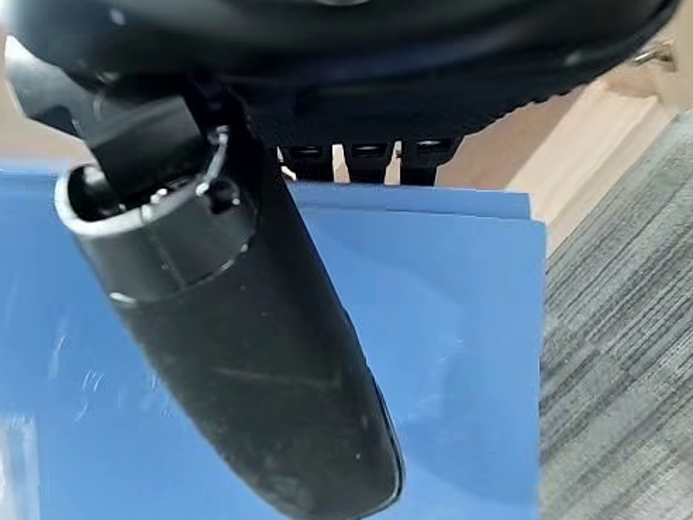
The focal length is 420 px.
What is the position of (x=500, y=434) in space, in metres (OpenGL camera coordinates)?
(0.043, -0.049, -0.125)

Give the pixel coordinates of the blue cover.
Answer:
(458, 378)

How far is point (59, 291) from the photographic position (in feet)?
0.28

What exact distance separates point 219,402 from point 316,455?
2.2 cm

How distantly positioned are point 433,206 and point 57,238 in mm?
85

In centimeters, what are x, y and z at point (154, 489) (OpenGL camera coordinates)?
(-5.0, -6.0, -11.0)

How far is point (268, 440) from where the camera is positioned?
7.4 cm

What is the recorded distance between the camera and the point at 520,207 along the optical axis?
11.2cm

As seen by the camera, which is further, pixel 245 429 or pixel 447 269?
pixel 447 269

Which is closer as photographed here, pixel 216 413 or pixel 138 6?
pixel 138 6

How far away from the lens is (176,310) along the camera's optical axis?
0.06 meters

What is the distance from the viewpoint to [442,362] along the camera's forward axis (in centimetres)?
11.7

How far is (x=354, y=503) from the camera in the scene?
9.0 centimetres

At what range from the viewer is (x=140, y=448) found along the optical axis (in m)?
0.10

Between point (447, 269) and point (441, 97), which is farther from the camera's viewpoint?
point (447, 269)

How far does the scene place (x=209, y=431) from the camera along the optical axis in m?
0.07

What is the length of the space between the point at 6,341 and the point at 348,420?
75 mm
